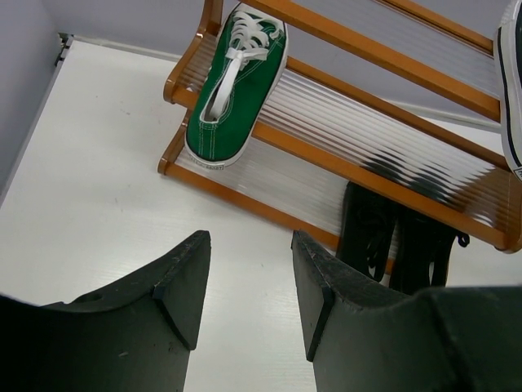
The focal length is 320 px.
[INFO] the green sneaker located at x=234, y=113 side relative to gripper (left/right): left
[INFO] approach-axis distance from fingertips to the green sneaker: 21cm
